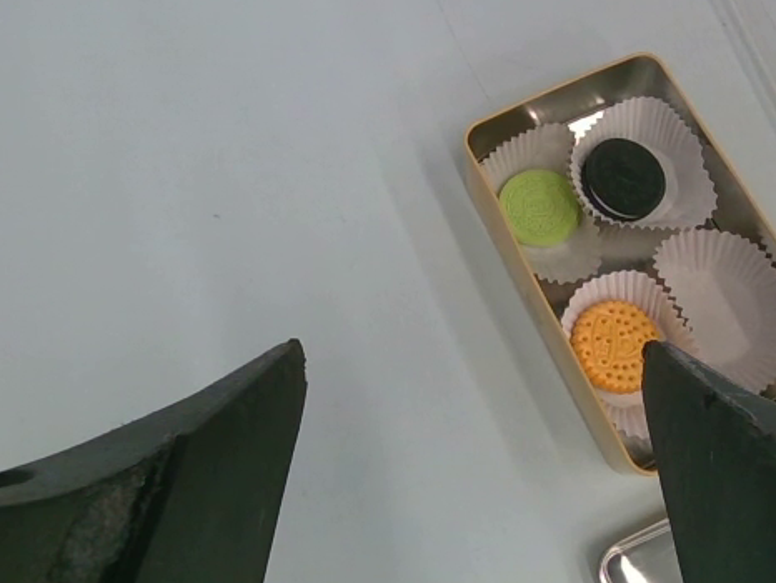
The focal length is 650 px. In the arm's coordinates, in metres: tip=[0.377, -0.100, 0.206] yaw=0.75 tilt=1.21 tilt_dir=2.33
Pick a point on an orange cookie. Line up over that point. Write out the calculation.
Orange cookie: pixel (611, 332)
Where the gripper would land: (488, 441)
Error right in the image ≈ 0.063 m
Error up in the image ≈ 0.051 m
Image right, in the arm's axes = (cos(yaw), sin(yaw)) = (cos(0.75), sin(0.75)) = (0.732, 0.682)
Image up, in the arm's axes = (-sin(yaw), cos(yaw)) = (-0.682, 0.732)
Move = error right · image right + error up · image up = 0.063 · (0.732, 0.682) + 0.051 · (-0.682, 0.732) = (0.011, 0.080) m
New position = tip + move = (0.377, -0.100) + (0.011, 0.080) = (0.388, -0.020) m
Length of the move = √(0.011² + 0.080²) = 0.081 m
Lined up before the move (within 0.02 m)? 0.081 ≥ 0.02, so no
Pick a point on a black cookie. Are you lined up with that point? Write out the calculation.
Black cookie: pixel (623, 177)
Where the gripper would land: (488, 441)
Error right in the image ≈ 0.074 m
Error up in the image ≈ 0.134 m
Image right, in the arm's axes = (cos(yaw), sin(yaw)) = (cos(0.75), sin(0.75)) = (0.732, 0.682)
Image up, in the arm's axes = (-sin(yaw), cos(yaw)) = (-0.682, 0.732)
Move = error right · image right + error up · image up = 0.074 · (0.732, 0.682) + 0.134 · (-0.682, 0.732) = (-0.037, 0.149) m
New position = tip + move = (0.377, -0.100) + (-0.037, 0.149) = (0.340, 0.049) m
Length of the move = √((-0.037)² + 0.149²) = 0.154 m
Lined up (within 0.02 m)? 0.154 ≥ 0.02, so no
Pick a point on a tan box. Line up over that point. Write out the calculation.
Tan box: pixel (636, 77)
Where the gripper would land: (488, 441)
Error right in the image ≈ 0.083 m
Error up in the image ≈ 0.184 m
Image right, in the arm's axes = (cos(yaw), sin(yaw)) = (cos(0.75), sin(0.75)) = (0.732, 0.682)
Image up, in the arm's axes = (-sin(yaw), cos(yaw)) = (-0.682, 0.732)
Move = error right · image right + error up · image up = 0.083 · (0.732, 0.682) + 0.184 · (-0.682, 0.732) = (-0.065, 0.191) m
New position = tip + move = (0.377, -0.100) + (-0.065, 0.191) = (0.312, 0.091) m
Length of the move = √((-0.065)² + 0.191²) = 0.202 m
Lined up before the move (within 0.02 m)? 0.202 ≥ 0.02, so no
